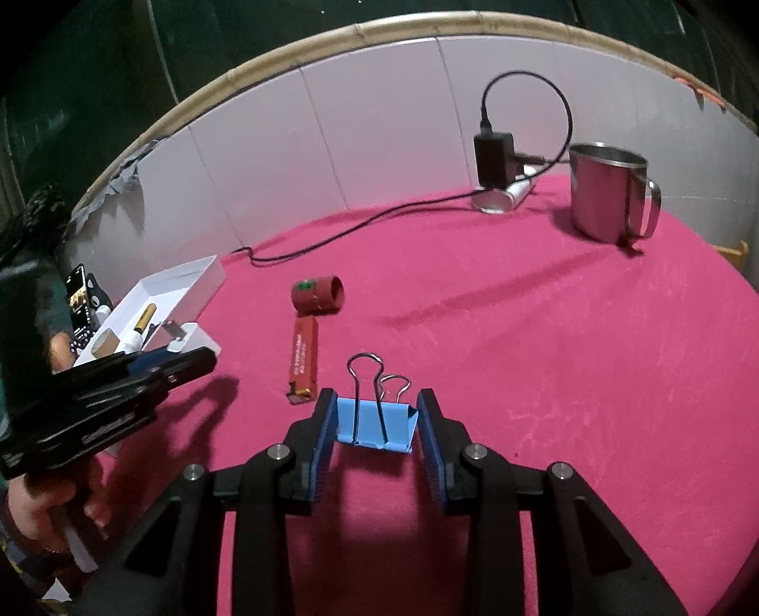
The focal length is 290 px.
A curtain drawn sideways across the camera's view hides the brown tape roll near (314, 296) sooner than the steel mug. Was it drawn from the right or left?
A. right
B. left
B.
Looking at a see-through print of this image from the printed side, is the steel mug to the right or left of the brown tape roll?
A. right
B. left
A.
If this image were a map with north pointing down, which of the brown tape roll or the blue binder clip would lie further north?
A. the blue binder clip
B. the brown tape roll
A.
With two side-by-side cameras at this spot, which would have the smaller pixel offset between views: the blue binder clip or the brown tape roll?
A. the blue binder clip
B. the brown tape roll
B.
